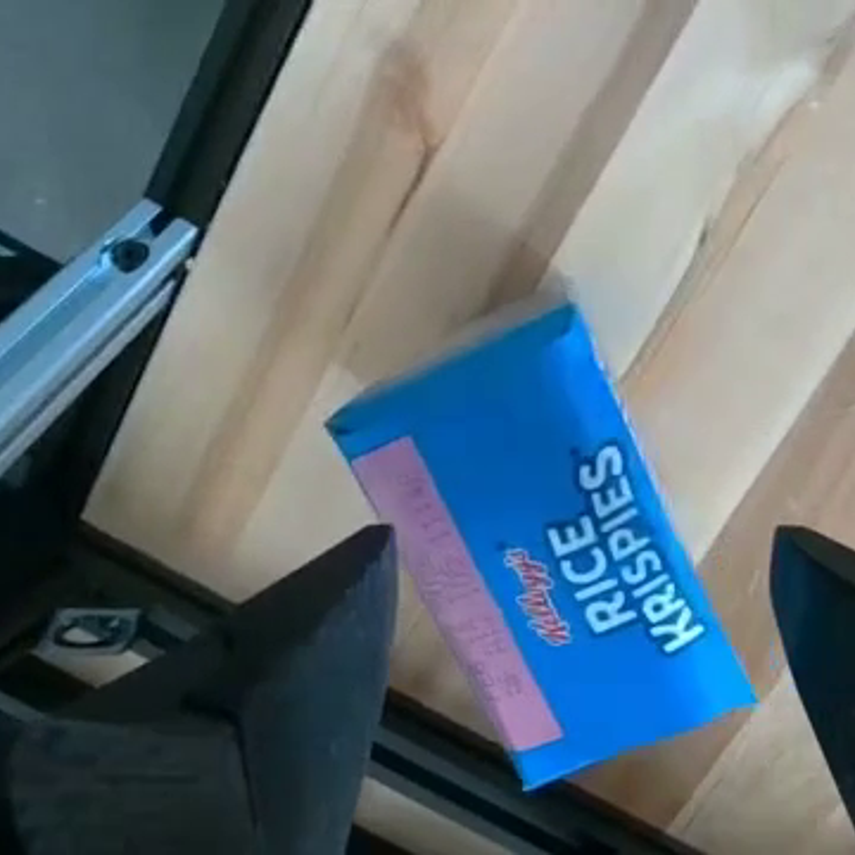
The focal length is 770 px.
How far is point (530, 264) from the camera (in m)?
0.229
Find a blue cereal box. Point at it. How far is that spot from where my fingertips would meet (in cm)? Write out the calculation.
Where the fingertips would meet: at (591, 560), depth ~ 10.9 cm
Blue cereal box: at (490, 450), depth ~ 11.2 cm
Forward = object depth - fingertip depth = 11.2 - 10.9 = 0.3 cm
Right of the fingertips ~ -1.4 cm
Down from the fingertips ~ -1.5 cm
Straight-line distance = sqrt(forward**2 + right**2 + down**2) = sqrt(0.3**2 + (-1.4)**2 + (-1.5)**2) = 2.1 cm
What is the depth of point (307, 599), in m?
0.080
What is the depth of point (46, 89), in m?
0.230
